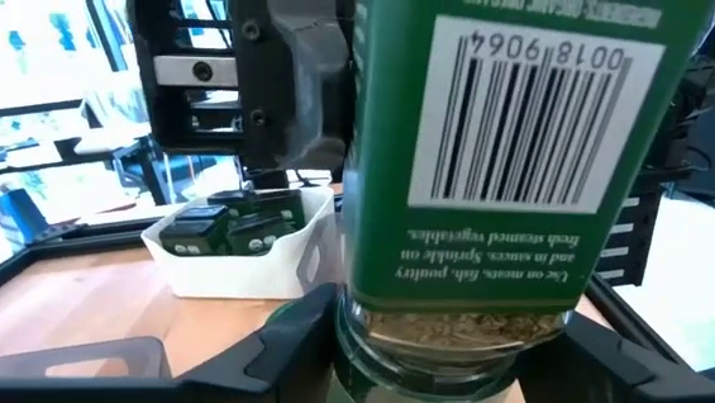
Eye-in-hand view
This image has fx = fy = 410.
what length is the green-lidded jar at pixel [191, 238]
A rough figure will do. ~69 mm.
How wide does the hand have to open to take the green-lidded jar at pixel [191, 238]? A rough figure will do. ~38 mm.
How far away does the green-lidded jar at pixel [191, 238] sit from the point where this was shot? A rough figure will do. ~440 mm.
